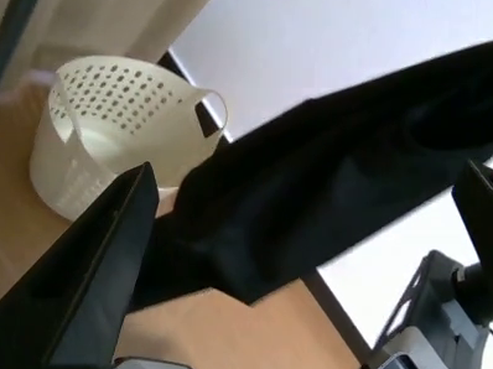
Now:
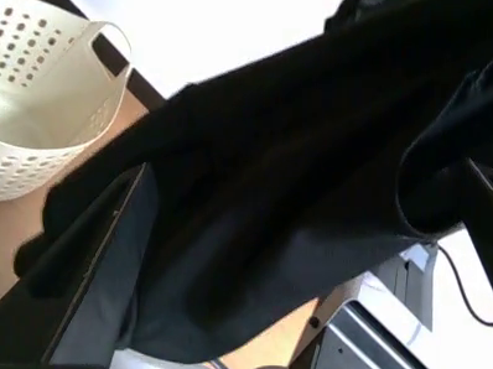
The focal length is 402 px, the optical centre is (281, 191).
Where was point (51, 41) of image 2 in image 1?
[163, 100]
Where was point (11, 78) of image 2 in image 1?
[123, 126]
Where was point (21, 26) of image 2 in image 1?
[143, 86]
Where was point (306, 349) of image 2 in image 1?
out of view
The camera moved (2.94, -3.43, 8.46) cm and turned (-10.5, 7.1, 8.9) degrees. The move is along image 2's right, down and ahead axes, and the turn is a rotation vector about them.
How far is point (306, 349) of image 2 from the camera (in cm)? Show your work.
In image 1: out of view, so can't triangulate
Depth by eye: about 41.2 cm
